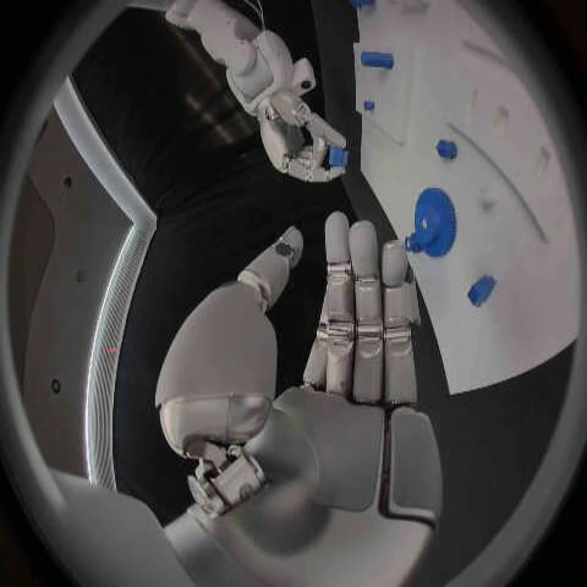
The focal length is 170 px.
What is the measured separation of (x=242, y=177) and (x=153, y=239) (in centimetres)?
106.1

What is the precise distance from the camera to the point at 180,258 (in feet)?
3.340

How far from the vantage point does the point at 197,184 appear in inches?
49.28

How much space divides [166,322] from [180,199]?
104.1 centimetres

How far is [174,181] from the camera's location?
3.831 ft

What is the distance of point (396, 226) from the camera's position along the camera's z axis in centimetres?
23.7

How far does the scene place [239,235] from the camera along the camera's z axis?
93.2 cm

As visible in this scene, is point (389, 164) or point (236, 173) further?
point (236, 173)

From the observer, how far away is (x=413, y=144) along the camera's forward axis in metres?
0.137

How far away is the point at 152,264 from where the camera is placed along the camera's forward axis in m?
1.125

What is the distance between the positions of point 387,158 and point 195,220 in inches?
52.96

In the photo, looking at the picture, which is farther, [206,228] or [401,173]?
[206,228]

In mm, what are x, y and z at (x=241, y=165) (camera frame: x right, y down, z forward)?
(-453, -848, 1194)

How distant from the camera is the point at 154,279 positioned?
40.94 inches

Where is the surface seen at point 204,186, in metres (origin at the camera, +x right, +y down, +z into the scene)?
(-0.828, -0.777, 1.271)

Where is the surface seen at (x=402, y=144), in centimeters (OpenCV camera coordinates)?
(13.6, -15.3, 15.6)

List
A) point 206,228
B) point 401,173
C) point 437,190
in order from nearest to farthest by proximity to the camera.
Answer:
point 437,190
point 401,173
point 206,228

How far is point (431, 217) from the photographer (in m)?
0.128

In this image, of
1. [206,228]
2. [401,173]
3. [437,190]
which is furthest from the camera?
[206,228]

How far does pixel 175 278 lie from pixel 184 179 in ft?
2.664

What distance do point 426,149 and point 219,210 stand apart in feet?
4.033

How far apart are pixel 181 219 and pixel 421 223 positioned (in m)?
1.621

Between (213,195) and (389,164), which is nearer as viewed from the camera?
(389,164)
